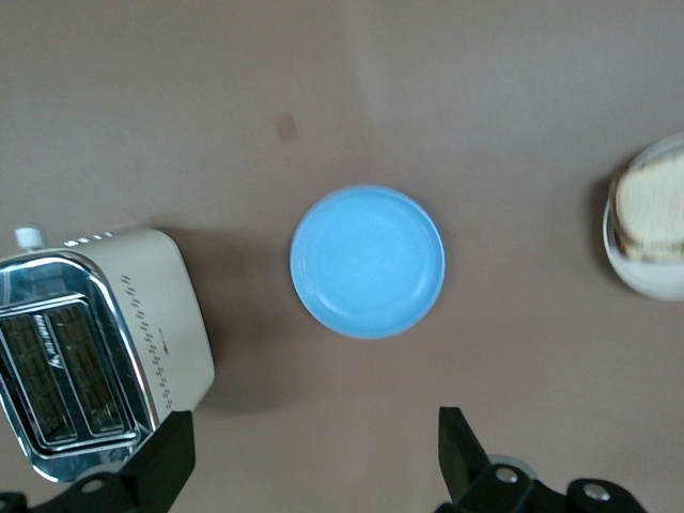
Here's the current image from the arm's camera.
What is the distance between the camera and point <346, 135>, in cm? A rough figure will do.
52 cm
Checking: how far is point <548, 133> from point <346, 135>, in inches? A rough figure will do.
10 in
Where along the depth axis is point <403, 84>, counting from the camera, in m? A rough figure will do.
0.51 m
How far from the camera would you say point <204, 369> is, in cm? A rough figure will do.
55 cm
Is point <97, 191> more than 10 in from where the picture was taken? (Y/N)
Y
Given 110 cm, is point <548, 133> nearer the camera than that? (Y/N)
Y
